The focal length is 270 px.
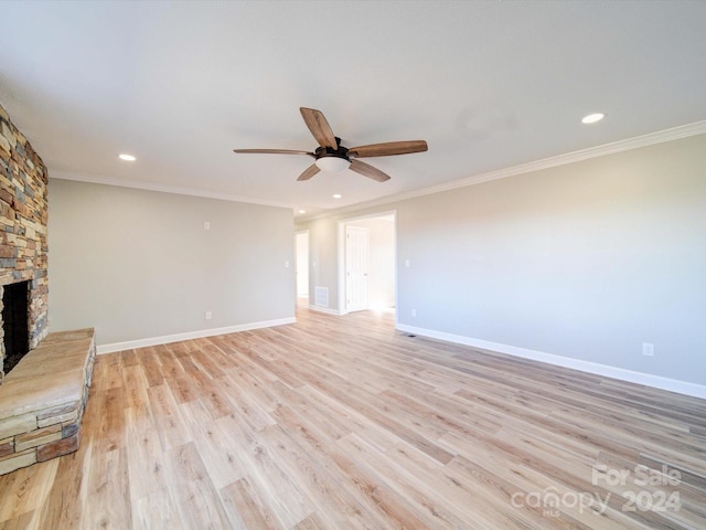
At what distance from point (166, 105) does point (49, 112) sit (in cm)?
99

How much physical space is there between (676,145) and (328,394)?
4.15 meters

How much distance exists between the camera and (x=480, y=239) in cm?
406

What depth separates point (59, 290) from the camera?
362cm

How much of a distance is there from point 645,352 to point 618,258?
3.27ft

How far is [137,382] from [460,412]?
331 centimetres

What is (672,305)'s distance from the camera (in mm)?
2703

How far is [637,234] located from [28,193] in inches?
244

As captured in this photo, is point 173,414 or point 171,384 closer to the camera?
point 173,414

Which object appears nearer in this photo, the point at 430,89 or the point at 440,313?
the point at 430,89

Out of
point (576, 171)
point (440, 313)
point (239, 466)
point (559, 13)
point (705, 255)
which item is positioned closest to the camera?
point (559, 13)

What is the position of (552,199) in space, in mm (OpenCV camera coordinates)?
(2458, -810, 3387)

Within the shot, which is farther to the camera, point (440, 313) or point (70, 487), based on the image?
point (440, 313)

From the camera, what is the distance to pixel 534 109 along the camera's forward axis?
7.23ft

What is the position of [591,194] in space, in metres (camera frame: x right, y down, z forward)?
(2.71, -0.79, 3.11)

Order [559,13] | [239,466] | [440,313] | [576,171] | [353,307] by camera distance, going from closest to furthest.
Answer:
[559,13]
[239,466]
[576,171]
[440,313]
[353,307]

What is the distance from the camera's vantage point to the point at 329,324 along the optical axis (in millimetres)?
5664

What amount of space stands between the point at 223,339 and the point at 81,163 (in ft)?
9.80

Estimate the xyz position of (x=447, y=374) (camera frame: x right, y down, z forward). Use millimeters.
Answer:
(1078, 1255, 3137)

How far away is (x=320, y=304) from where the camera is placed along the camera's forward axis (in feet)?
23.3

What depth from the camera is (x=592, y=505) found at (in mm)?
1467

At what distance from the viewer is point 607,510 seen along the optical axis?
143 cm

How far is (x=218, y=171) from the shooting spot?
143 inches
